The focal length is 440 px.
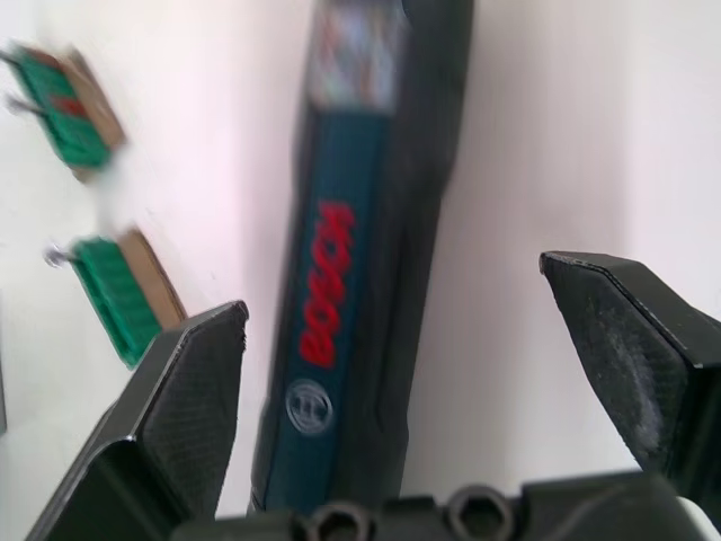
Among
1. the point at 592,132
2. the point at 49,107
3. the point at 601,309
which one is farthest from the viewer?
the point at 49,107

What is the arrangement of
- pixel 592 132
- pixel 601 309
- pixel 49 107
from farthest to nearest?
pixel 49 107
pixel 592 132
pixel 601 309

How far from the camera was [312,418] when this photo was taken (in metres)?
0.095

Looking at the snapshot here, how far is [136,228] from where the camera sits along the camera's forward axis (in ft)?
0.482

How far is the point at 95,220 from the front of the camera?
154 millimetres

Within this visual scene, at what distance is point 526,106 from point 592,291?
50mm

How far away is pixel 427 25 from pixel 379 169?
1.22 inches

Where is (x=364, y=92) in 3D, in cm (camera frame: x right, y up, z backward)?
(0.1, 3.5, -8.8)

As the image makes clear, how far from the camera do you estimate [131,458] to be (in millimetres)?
59

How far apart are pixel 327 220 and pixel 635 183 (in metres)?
0.072

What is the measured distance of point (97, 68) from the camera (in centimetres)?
15.0

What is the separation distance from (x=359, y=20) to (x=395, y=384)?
77mm

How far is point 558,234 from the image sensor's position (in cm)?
10.4

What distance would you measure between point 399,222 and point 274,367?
0.136 feet

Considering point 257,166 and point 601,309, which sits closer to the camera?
point 601,309

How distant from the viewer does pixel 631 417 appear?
0.239 ft

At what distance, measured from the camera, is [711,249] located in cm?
9.7

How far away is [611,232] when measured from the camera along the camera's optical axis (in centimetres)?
10.2

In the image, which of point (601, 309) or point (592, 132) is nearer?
point (601, 309)

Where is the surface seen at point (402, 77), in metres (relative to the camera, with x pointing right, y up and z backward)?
(0.008, 0.038, -0.087)

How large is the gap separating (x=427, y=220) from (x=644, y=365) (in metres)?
0.051

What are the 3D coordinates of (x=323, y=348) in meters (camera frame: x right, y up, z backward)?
(-0.008, -0.017, -0.095)
